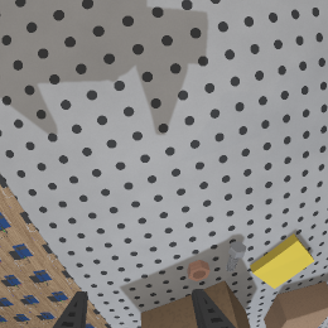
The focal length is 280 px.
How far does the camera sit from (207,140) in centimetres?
16.0

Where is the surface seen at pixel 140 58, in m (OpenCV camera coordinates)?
(-0.010, -0.053, 0.132)

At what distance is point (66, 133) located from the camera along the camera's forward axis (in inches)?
5.72

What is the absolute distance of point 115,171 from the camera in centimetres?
16.2

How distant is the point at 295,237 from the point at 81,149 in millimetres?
181

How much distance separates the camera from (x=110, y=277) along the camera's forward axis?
0.212m

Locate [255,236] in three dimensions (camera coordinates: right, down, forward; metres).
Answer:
(0.074, 0.055, 0.207)

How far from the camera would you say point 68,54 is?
12.5cm

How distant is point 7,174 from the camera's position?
15.2 centimetres

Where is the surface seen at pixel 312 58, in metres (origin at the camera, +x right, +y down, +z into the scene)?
(0.090, -0.062, 0.141)

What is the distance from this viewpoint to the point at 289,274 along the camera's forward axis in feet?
0.753

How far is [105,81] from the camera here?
135 mm

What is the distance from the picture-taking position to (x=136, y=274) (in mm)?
212
